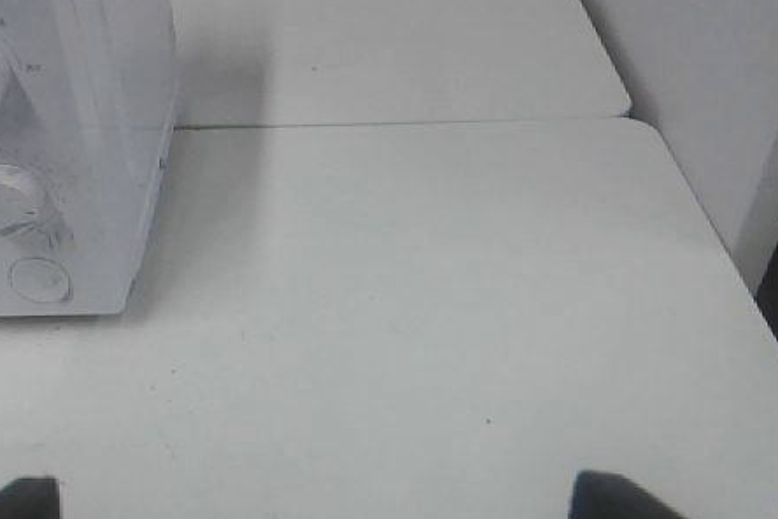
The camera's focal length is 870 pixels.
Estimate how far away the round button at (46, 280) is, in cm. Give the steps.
Actual size ≈ 3.4 cm
Endpoints: (11, 280), (69, 280)
Size in the image = 69 - 11 = 58 px
Depth = focal length × actual size / size in the image = 870 × 3.4 / 58 = 51.0 cm
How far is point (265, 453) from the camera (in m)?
0.477
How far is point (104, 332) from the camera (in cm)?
55.6
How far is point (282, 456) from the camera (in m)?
0.475
